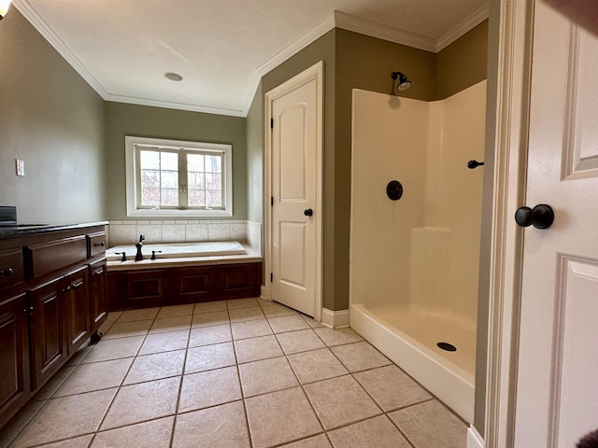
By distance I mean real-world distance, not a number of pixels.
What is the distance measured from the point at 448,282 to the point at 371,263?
630 mm

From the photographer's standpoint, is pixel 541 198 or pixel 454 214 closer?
pixel 541 198

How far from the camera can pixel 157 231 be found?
11.2 ft

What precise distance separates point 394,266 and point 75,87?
3476mm

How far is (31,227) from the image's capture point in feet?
3.72

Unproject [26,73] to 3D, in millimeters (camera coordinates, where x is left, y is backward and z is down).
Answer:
(1980, -1815, -1097)

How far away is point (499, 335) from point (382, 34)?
2.16 metres

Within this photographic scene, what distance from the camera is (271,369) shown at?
1.45 m

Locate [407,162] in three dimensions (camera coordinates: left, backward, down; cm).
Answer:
(-89, -203, -50)

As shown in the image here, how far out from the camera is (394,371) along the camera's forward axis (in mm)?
1426

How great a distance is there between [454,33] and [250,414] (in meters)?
2.88

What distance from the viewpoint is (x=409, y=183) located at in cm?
204

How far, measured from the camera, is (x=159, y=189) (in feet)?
11.5

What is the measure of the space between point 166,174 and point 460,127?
11.4 feet

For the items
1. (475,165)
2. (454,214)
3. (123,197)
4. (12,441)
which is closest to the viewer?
(12,441)

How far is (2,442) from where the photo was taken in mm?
993

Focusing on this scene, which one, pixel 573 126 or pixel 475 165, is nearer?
pixel 573 126

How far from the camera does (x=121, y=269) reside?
232 centimetres

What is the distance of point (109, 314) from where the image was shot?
226 centimetres

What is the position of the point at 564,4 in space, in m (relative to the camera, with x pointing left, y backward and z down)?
(-0.65, -0.61, -0.53)

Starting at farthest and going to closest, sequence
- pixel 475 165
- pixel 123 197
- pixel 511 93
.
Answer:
pixel 123 197, pixel 475 165, pixel 511 93

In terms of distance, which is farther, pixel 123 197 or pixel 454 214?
pixel 123 197

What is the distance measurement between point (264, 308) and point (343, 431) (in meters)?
1.41
